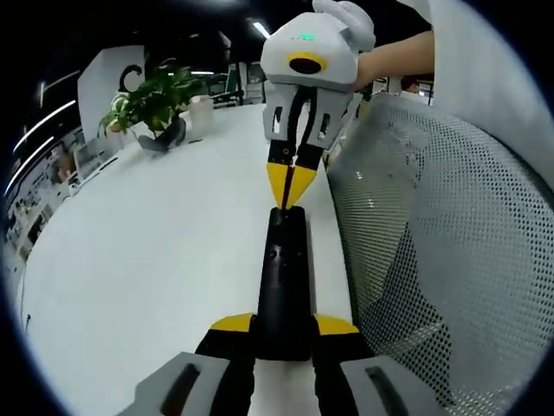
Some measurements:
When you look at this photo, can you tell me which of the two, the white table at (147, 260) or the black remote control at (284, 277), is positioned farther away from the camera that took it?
Farther: the white table

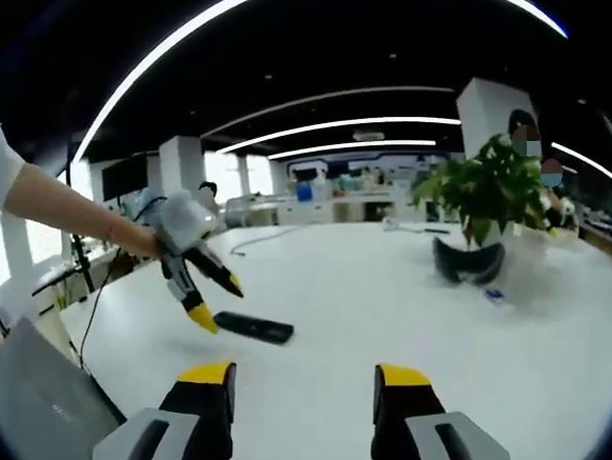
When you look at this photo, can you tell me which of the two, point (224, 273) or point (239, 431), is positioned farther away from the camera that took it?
Farther: point (224, 273)

